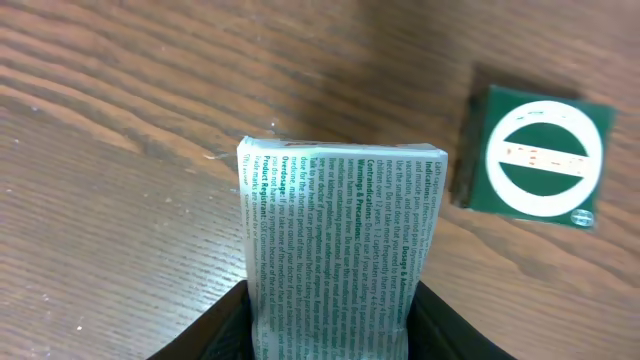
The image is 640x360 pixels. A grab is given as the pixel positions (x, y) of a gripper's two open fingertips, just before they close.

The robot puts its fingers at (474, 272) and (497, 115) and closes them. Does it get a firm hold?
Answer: No

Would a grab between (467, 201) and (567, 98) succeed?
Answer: No

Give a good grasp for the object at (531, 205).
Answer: [[514, 236], [528, 86]]

